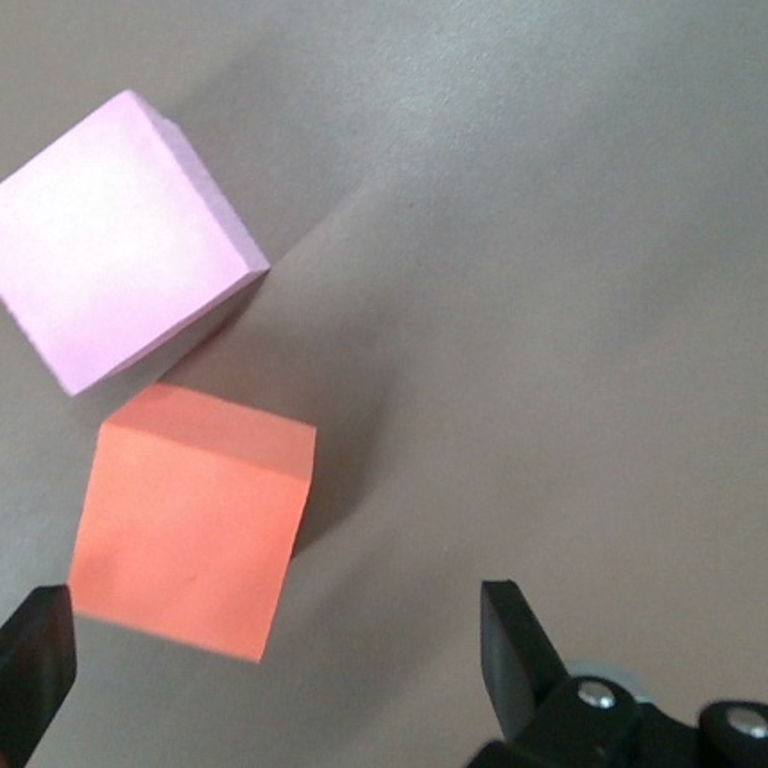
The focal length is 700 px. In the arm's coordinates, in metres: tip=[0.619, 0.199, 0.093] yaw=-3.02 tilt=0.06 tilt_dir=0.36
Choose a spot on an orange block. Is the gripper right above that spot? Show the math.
Orange block: at (199, 480)
Spot straight below the gripper: (293, 534)
Error right in the picture ~ -0.026 m
Error up in the picture ~ 0.016 m
Picture right, in the arm's axes = (cos(yaw), sin(yaw)) = (cos(-3.02), sin(-3.02)) = (-0.993, -0.121)
Picture up, in the arm's axes = (-sin(yaw), cos(yaw)) = (0.121, -0.993)
Move = error right * picture right + error up * picture up = -0.026 * (-0.993, -0.121) + 0.016 * (0.121, -0.993) = (0.028, -0.013) m
New position = tip + move = (0.619, 0.199) + (0.028, -0.013) = (0.647, 0.186) m
Length of the move = sqrt(0.028**2 + (-0.013)**2) = 0.031 m
Lined up (within 0.02 m)? 0.031 >= 0.02, so no
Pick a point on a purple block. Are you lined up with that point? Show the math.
Purple block: at (111, 240)
Spot straight below the gripper: (293, 534)
Error right in the picture ~ -0.046 m
Error up in the picture ~ 0.084 m
Picture right, in the arm's axes = (cos(yaw), sin(yaw)) = (cos(-3.02), sin(-3.02)) = (-0.993, -0.121)
Picture up, in the arm's axes = (-sin(yaw), cos(yaw)) = (0.121, -0.993)
Move = error right * picture right + error up * picture up = -0.046 * (-0.993, -0.121) + 0.084 * (0.121, -0.993) = (0.056, -0.078) m
New position = tip + move = (0.619, 0.199) + (0.056, -0.078) = (0.675, 0.121) m
Length of the move = sqrt(0.056**2 + (-0.078)**2) = 0.096 m
Lined up (within 0.02 m)? 0.096 >= 0.02, so no
